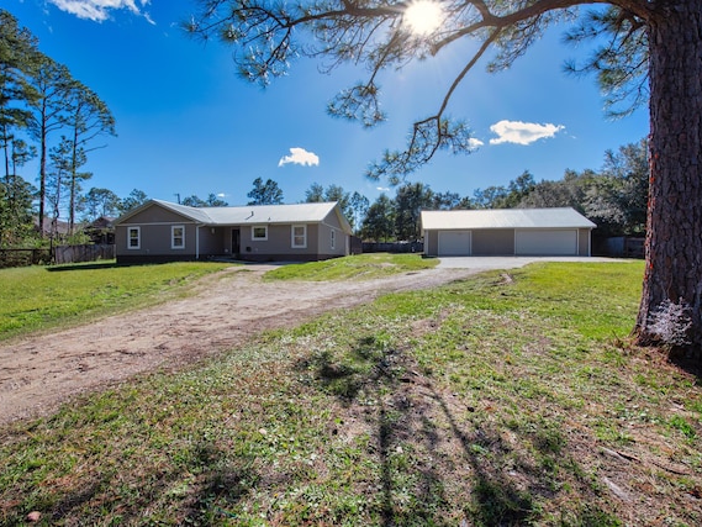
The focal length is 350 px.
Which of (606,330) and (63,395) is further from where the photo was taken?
(606,330)

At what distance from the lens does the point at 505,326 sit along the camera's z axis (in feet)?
15.3

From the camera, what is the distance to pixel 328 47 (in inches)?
179

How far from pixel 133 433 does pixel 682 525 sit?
2.98 metres

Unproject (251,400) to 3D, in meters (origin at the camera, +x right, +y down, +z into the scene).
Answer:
(-0.78, 1.06, 2.68)

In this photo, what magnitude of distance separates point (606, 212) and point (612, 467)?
30550mm

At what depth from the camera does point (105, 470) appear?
1.87 metres

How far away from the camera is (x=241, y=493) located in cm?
173

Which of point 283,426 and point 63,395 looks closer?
point 283,426

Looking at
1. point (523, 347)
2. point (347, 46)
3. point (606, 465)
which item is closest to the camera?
point (606, 465)

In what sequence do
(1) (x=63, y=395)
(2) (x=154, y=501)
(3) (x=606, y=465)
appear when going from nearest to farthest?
(2) (x=154, y=501)
(3) (x=606, y=465)
(1) (x=63, y=395)

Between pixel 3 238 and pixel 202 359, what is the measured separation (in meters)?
21.9

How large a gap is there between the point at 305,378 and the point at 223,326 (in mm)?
2639

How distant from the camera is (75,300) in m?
7.49

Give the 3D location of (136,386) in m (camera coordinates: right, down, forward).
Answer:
(-1.87, 1.07, 2.96)

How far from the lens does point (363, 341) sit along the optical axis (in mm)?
4130

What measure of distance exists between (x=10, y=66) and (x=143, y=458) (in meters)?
29.6

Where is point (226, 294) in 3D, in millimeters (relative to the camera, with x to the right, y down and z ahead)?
(-3187, 788, 8772)

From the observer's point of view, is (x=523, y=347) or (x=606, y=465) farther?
(x=523, y=347)

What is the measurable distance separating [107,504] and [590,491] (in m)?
2.42

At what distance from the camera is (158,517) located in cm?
156

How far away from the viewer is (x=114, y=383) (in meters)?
3.09

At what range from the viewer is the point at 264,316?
593cm
